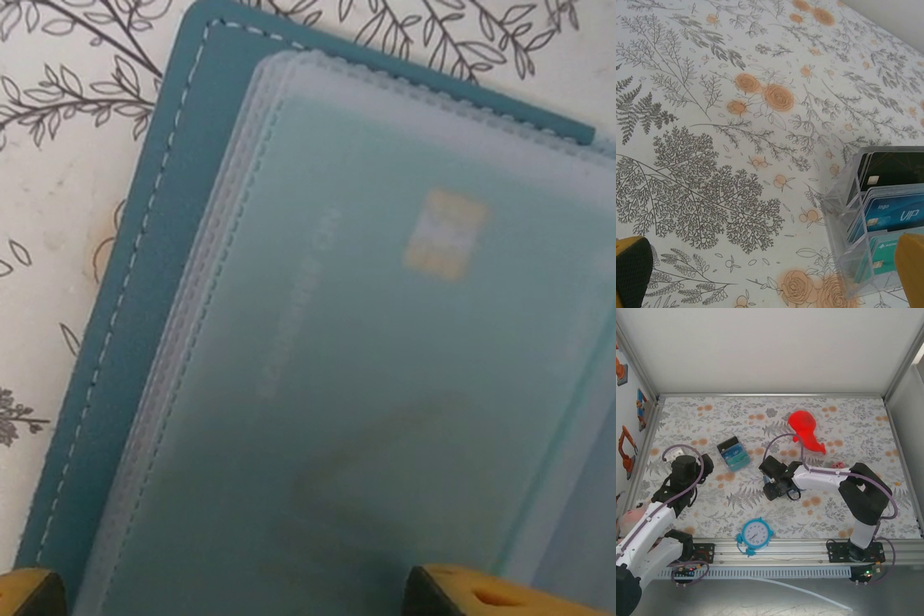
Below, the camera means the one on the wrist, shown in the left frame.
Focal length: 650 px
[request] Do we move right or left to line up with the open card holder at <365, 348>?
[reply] right
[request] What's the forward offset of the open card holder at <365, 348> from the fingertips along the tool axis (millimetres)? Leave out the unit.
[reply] 15
